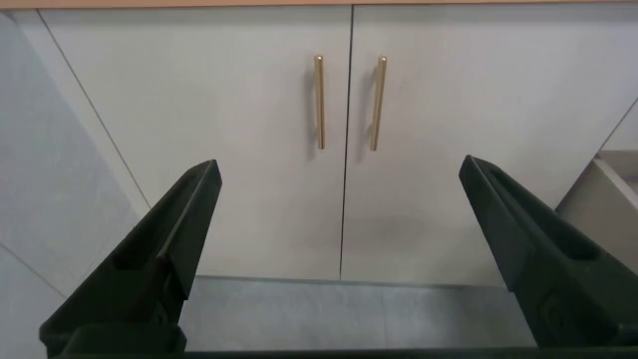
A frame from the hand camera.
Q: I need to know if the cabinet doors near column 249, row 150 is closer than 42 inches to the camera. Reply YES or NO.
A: YES.
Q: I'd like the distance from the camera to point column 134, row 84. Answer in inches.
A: Approximately 20.9 inches.
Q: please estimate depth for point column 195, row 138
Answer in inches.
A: Approximately 23.7 inches.
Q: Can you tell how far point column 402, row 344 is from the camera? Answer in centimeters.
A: Approximately 76.4 centimeters.
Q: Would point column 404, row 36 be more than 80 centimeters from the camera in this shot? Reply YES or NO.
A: NO.
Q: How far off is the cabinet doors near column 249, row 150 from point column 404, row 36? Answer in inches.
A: Approximately 12.9 inches.
